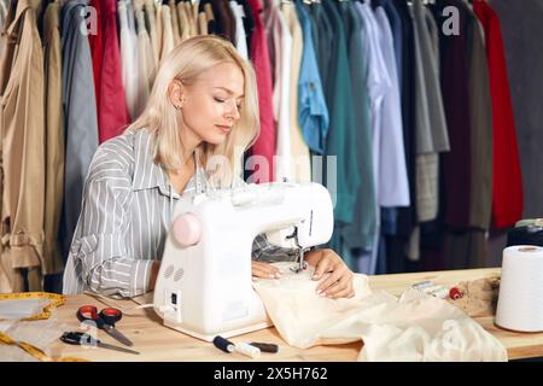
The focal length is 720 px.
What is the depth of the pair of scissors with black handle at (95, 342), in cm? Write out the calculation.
Edges: (60, 340), (138, 351)
Actual size parallel to the image plane ≈ 15.2 cm
Apparent size = √((138 - 60)² + (351 - 340)²) = 79 px
Depth = focal length · actual size / apparent size = 720 · 15.2 / 79 = 138.5 cm
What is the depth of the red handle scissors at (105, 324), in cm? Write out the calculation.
Edges: (76, 313), (133, 344)
Actual size parallel to the image plane ≈ 13.7 cm
Apparent size = √((133 - 76)² + (344 - 313)²) = 65 px
Depth = focal length · actual size / apparent size = 720 · 13.7 / 65 = 151.8 cm
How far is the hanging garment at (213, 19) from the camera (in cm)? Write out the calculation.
Edges: (208, 0), (213, 34)
Actual size parallel to the image plane ≈ 12.9 cm
Apparent size = √((213 - 208)² + (34 - 0)²) = 34 px
Depth = focal length · actual size / apparent size = 720 · 12.9 / 34 = 273.2 cm
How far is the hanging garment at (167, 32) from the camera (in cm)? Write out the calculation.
Edges: (164, 4), (164, 59)
Actual size parallel to the image plane ≈ 19.8 cm
Apparent size = 59 - 4 = 55 px
Depth = focal length · actual size / apparent size = 720 · 19.8 / 55 = 259.2 cm
